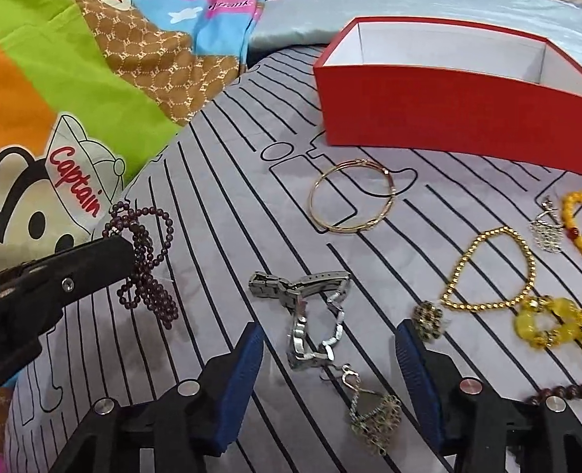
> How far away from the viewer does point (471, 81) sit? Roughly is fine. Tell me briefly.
About 14 centimeters from the camera.
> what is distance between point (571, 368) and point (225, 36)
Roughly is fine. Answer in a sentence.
I get 57 centimeters.
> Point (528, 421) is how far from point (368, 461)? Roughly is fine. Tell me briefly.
About 7 centimeters.
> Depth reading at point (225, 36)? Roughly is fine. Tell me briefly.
41 centimeters, roughly.
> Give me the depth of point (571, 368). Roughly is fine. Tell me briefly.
9 centimeters from the camera.
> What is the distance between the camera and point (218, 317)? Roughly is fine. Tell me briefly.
Approximately 16 centimeters.
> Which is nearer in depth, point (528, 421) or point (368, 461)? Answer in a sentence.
That's point (528, 421).
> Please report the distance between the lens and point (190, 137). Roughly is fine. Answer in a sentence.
I'd estimate 29 centimeters.
